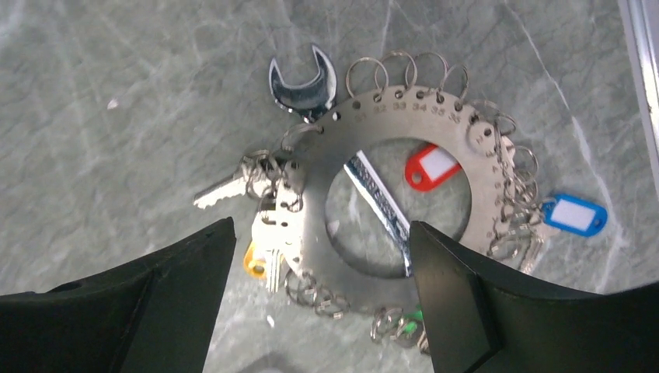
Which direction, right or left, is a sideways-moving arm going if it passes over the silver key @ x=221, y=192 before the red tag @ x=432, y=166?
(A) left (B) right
(B)
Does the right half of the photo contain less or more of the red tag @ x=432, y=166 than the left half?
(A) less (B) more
(B)
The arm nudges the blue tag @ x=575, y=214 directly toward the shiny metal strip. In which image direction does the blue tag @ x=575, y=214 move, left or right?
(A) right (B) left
(B)
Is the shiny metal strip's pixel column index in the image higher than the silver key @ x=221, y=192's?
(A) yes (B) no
(A)
